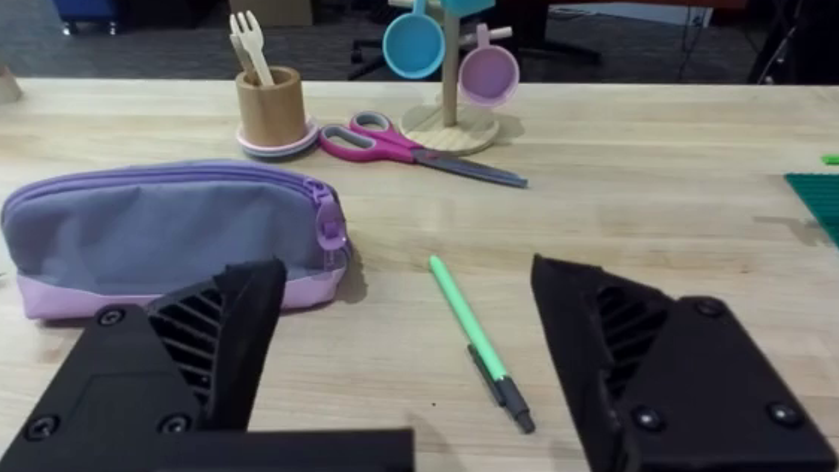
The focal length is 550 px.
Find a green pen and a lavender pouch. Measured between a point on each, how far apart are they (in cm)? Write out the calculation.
Green pen: pixel (476, 338), depth ~ 34.5 cm
Lavender pouch: pixel (172, 242), depth ~ 33.6 cm
Difference in the image plane ~ 19.8 cm
Depth difference = 34.5 - 33.6 = 0.9 cm
Straight-line distance = sqrt(difference in the image plane**2 + depth difference**2) = sqrt(19.8**2 + 0.9**2) = 19.8 cm
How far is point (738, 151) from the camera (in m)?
0.515
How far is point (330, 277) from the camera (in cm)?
36.7
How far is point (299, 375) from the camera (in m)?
0.336
